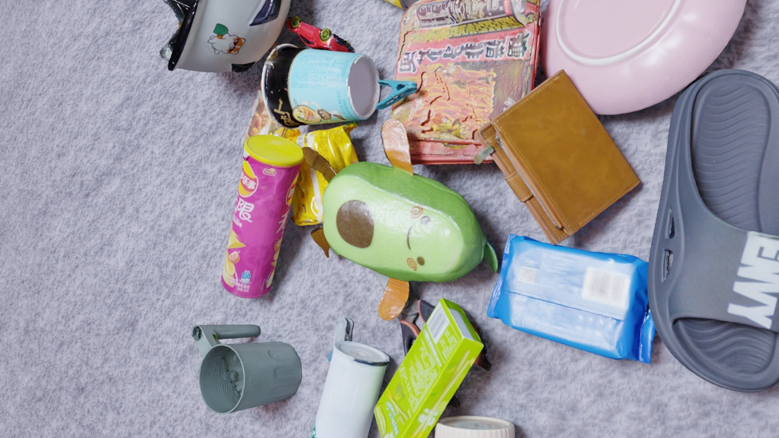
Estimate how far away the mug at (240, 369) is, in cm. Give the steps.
Edges: (199, 369), (301, 369)
True size across the line of sight ≈ 13.2 cm
Size in pixels = 301 − 199 = 102 px
Focal length ≈ 560 px
Distance = focal length × true size ÷ size in pixels = 560 × 13.2 ÷ 102 = 72.5 cm
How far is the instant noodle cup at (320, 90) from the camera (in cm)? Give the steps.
Edges: (260, 85), (380, 85)
True size across the line of sight ≈ 15.1 cm
Size in pixels = 380 − 260 = 120 px
Distance = focal length × true size ÷ size in pixels = 560 × 15.1 ÷ 120 = 70.5 cm
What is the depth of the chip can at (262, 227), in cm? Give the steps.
Edges: (276, 136), (248, 298)
True size across the line of sight ≈ 21.1 cm
Size in pixels = √((276 − 248)² + (298 − 136)²) = 164 px
Distance = focal length × true size ÷ size in pixels = 560 × 21.1 ÷ 164 = 72.0 cm
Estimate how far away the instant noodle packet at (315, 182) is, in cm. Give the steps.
Edges: (319, 130), (319, 224)
True size across the line of sight ≈ 12.0 cm
Size in pixels = 224 − 130 = 94 px
Distance = focal length × true size ÷ size in pixels = 560 × 12.0 ÷ 94 = 71.5 cm
